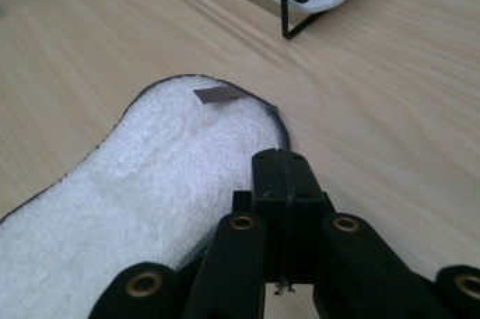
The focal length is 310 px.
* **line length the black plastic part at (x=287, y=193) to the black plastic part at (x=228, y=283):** 3.9 cm
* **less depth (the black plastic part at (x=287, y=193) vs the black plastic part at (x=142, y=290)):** the black plastic part at (x=142, y=290)
